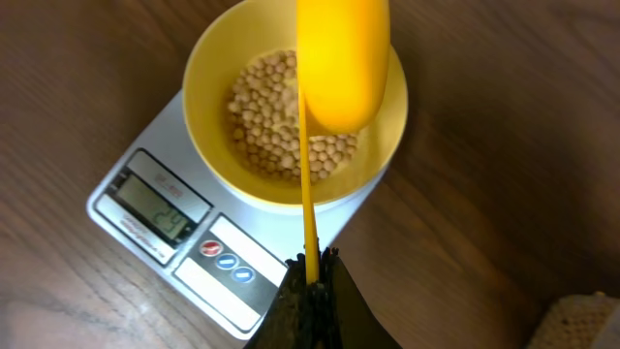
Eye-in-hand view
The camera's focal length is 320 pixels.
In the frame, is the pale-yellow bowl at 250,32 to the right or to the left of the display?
Right.
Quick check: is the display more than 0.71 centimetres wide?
Yes.
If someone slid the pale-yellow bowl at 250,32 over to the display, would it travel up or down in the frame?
Down.
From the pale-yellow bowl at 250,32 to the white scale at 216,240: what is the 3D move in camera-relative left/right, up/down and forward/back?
Left by 2.9 centimetres, down by 13.0 centimetres, forward by 3.2 centimetres.
